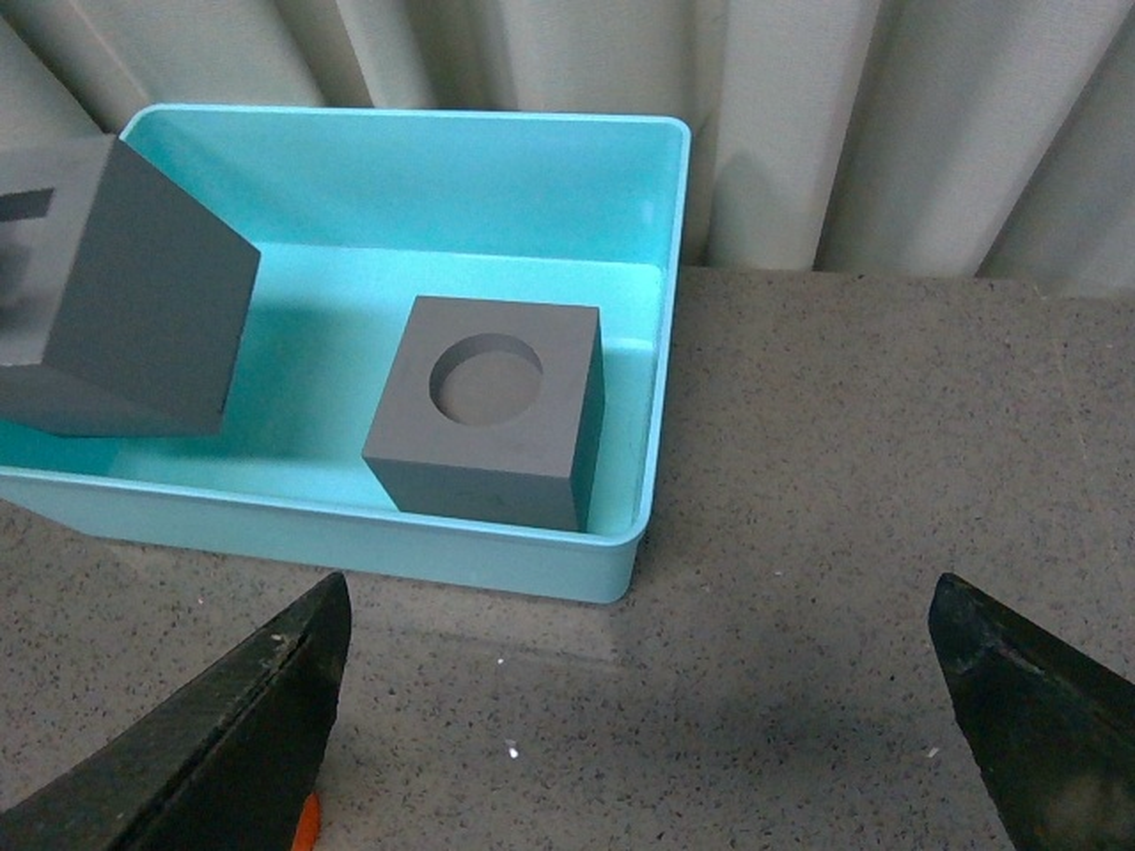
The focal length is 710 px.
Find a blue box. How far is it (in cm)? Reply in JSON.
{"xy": [367, 208], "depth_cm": 44.0}
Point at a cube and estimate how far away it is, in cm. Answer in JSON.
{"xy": [125, 279], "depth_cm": 29.1}
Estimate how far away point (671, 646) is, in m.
0.32
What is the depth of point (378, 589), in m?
0.35
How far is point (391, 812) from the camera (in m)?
0.30
